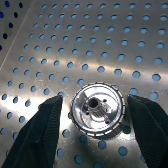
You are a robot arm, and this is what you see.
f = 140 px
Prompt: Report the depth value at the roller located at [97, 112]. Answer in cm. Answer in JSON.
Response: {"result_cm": 10.0}

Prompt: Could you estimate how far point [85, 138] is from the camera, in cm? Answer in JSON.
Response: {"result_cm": 11.6}

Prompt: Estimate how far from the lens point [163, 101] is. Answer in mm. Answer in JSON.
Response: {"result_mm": 114}

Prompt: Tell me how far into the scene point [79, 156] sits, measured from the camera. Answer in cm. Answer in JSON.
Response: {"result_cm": 11.2}

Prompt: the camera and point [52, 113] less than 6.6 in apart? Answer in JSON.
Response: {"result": true}

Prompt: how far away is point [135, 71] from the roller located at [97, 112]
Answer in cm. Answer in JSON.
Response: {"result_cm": 5.7}

